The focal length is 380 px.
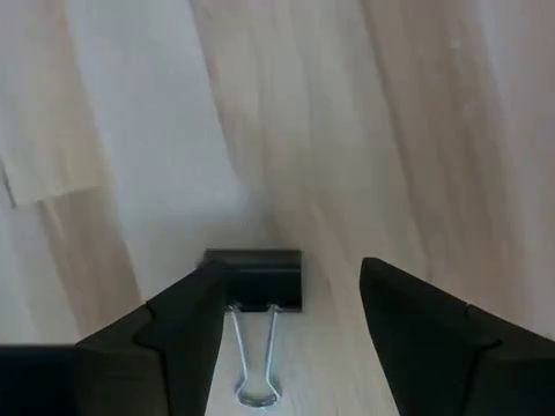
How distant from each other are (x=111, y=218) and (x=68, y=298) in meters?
0.03

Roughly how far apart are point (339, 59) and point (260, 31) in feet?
0.09

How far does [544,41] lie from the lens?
119mm

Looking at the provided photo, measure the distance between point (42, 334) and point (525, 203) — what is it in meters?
0.17

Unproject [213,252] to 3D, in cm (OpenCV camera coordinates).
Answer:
(-2.2, 1.5, 12.6)

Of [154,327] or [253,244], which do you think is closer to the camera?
[154,327]

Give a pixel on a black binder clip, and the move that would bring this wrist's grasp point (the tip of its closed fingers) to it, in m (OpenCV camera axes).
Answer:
[253, 281], offset (-0.013, 0.003, 0.008)

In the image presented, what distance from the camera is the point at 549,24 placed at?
0.12 metres

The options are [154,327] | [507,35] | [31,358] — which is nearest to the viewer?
[31,358]

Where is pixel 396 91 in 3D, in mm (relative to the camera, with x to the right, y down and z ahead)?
(38, -37, 122)

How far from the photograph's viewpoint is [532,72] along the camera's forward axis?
119mm

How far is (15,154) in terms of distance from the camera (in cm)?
13.1

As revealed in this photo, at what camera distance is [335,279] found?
0.13 metres

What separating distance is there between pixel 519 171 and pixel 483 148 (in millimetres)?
13

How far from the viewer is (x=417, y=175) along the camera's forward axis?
0.12 meters

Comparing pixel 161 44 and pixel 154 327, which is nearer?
pixel 154 327

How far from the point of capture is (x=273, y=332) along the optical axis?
5.01 inches

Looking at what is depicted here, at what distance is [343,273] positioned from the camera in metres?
0.12
